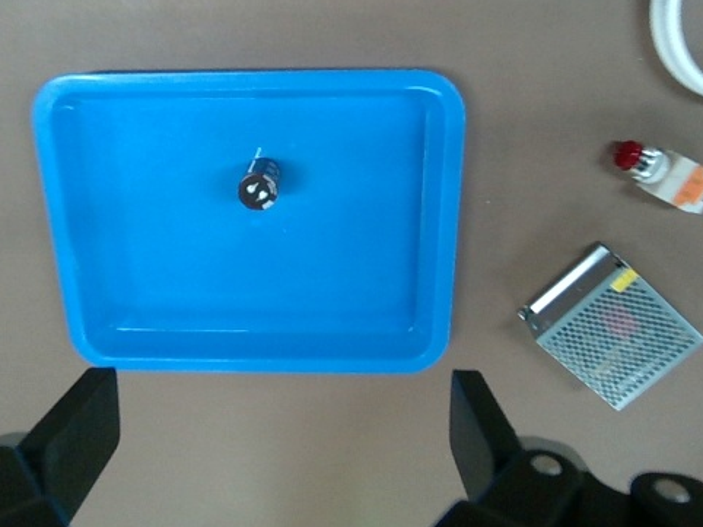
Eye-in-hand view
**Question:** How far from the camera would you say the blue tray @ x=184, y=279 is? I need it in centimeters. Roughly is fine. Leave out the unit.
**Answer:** 50

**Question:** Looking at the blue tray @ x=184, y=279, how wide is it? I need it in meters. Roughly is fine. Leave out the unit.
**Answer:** 0.33

